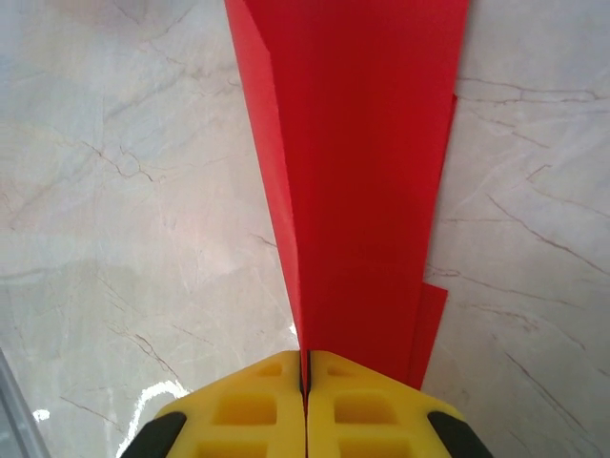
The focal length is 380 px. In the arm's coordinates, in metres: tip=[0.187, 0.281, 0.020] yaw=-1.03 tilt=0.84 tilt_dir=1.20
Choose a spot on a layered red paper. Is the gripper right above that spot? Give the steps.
Layered red paper: at (348, 80)
Going straight down, the gripper lands at: (331, 364)
Gap right in the image: about 0.014 m
Gap up in the image: about 0.074 m
Image right, in the arm's axes = (cos(yaw), sin(yaw)) = (cos(-1.03), sin(-1.03)) = (0.515, -0.857)
Image up, in the arm's axes = (-sin(yaw), cos(yaw)) = (0.857, 0.515)
Move = gap right * image right + gap up * image up = 0.014 * (0.515, -0.857) + 0.074 * (0.857, 0.515) = (0.071, 0.026) m
Goal = tip + move = (0.187, 0.281) + (0.071, 0.026) = (0.258, 0.307) m
Distance to move = sqrt(0.071^2 + 0.026^2) = 0.076 m
Lined up (within 0.02 m)? 0.076 >= 0.02, so no
